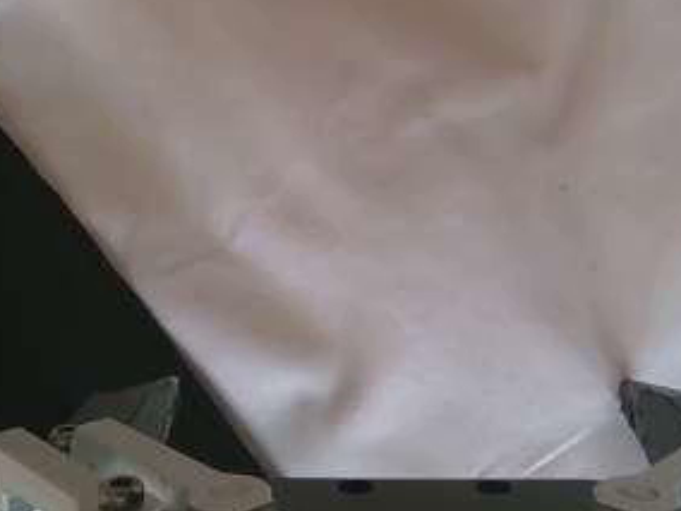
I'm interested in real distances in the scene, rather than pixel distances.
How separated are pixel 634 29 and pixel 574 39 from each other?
0.015 metres

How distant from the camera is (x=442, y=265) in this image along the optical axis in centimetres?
23.2

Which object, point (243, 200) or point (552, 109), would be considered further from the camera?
point (243, 200)

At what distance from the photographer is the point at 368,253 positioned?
23.9 cm

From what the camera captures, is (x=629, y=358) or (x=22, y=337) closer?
(x=629, y=358)

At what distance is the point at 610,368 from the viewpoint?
217mm

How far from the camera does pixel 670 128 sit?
22.0 centimetres

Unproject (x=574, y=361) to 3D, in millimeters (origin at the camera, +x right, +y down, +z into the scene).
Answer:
(54, 24, 220)

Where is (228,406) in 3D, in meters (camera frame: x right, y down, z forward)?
(-0.029, 0.039, 0.248)

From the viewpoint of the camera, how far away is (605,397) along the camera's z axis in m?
0.217

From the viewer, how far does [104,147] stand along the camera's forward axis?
0.906 ft

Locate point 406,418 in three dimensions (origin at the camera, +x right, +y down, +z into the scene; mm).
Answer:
(16, 39, 231)

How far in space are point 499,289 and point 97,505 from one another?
12.6 centimetres

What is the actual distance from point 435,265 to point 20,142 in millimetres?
141

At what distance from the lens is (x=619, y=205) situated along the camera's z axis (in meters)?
0.221

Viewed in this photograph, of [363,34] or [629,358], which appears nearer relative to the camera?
[629,358]

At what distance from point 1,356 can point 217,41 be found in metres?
0.108

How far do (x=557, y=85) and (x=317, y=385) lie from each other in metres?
0.096

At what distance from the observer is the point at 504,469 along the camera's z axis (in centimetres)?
22.2

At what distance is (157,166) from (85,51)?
49 millimetres

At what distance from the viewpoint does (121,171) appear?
10.73 inches
